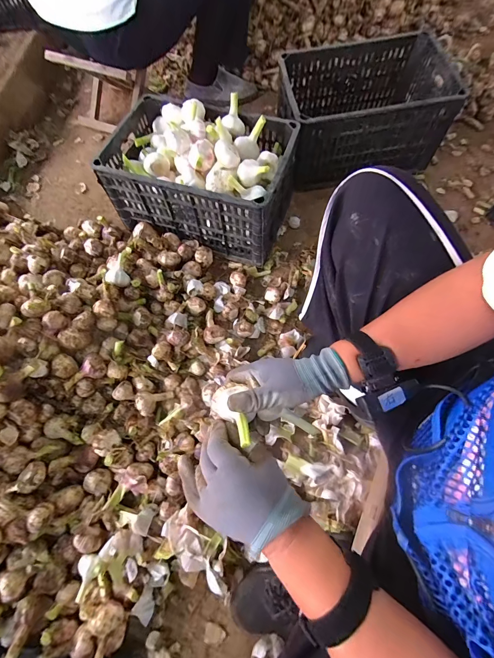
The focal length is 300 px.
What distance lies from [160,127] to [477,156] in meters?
1.077

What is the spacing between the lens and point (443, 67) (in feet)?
2.928

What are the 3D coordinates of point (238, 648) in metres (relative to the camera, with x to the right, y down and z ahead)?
(-0.016, 0.581, 0.542)

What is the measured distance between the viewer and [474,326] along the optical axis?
12.73 inches

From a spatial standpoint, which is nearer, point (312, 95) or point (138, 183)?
point (138, 183)

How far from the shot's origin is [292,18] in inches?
44.67

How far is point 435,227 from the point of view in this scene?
0.374 meters

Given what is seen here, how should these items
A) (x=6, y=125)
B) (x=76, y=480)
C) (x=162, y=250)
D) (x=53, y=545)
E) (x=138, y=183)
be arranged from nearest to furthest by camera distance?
(x=53, y=545), (x=76, y=480), (x=138, y=183), (x=162, y=250), (x=6, y=125)

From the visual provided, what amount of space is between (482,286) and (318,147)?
0.748 m

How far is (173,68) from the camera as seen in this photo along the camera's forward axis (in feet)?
4.325

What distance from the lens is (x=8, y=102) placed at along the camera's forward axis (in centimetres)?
109.3

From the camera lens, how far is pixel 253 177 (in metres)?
0.678

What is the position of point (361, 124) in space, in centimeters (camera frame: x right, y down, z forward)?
(32.3, -57.9, 84.1)

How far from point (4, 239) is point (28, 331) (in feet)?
1.283

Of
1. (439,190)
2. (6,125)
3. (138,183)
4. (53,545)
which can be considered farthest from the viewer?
(6,125)

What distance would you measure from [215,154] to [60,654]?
999mm

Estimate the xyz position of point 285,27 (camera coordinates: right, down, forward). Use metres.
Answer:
(0.148, -1.159, 1.145)

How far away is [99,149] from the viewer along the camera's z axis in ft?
3.621

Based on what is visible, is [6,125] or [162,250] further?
[6,125]

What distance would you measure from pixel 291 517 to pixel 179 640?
490mm

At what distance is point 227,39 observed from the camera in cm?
112.7

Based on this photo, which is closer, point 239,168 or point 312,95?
point 239,168

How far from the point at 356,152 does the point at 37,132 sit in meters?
1.208
